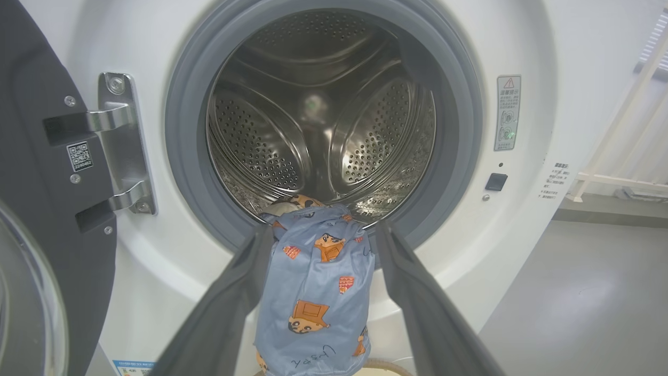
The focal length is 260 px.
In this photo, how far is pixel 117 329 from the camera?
1.047ft

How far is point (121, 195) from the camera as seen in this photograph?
22.7 centimetres

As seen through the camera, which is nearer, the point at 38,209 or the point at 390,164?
the point at 38,209

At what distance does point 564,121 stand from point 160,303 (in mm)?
496

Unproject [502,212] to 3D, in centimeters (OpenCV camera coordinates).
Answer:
(21.3, 3.1, 33.5)

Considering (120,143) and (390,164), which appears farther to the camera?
(390,164)

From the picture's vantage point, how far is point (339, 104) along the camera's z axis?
0.560 m

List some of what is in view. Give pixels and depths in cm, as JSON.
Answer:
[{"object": "washing machine door", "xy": [32, 171], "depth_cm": 15.9}]

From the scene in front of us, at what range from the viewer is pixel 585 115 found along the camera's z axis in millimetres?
267

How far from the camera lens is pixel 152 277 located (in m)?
0.289

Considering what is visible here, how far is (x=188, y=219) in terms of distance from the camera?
0.282 m

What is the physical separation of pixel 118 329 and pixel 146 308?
0.058m

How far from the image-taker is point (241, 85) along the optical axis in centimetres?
53.2

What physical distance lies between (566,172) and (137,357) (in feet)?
1.968

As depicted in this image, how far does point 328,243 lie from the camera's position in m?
0.344

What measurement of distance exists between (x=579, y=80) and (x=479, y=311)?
0.337 metres

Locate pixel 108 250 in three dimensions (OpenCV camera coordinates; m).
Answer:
(-0.204, 0.057, 0.228)

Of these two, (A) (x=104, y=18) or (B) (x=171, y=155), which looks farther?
(B) (x=171, y=155)
